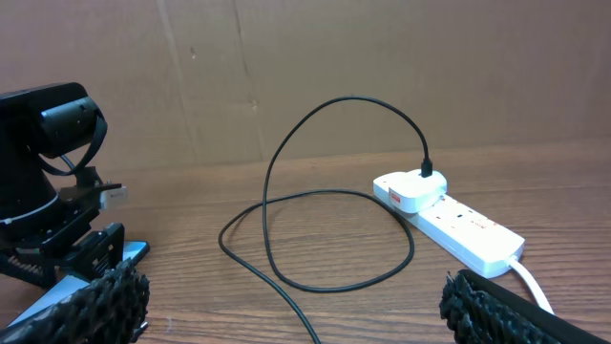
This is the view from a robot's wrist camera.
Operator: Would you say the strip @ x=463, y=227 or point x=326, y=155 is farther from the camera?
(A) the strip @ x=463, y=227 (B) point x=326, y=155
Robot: B
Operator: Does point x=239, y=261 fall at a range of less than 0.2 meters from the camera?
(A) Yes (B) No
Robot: B
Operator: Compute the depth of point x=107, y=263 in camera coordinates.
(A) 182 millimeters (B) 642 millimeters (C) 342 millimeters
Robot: C
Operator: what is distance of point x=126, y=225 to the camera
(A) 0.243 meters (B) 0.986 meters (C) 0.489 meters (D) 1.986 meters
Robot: C
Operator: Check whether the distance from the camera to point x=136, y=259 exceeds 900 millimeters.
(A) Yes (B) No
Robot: B
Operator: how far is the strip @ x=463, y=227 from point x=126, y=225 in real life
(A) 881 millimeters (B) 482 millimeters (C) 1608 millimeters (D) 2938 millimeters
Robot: B
